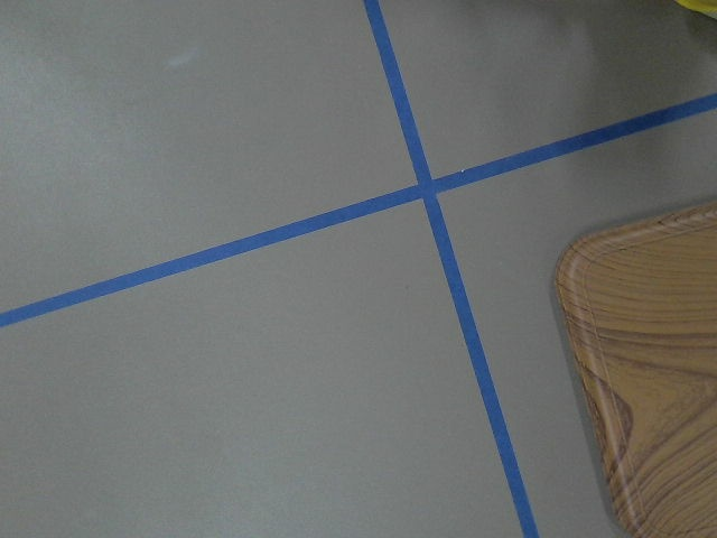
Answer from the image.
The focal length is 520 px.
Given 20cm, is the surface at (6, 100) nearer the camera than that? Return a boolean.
False
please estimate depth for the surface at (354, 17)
That's 36cm.
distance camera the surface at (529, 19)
36cm from the camera.
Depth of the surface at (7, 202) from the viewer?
Close to 38cm.
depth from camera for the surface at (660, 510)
The surface at (660, 510) sits about 34cm away.
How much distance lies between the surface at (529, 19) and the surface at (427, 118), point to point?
~10cm
